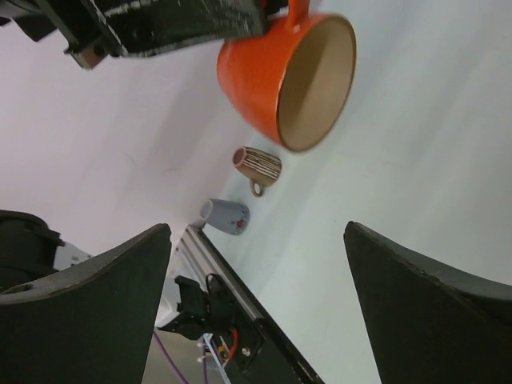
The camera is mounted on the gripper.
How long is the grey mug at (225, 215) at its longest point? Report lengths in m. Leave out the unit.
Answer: 0.103
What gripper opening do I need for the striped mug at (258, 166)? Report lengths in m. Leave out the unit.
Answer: 0.072
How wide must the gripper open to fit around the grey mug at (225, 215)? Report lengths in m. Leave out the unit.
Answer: 0.062
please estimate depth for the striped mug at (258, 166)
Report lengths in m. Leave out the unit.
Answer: 0.603
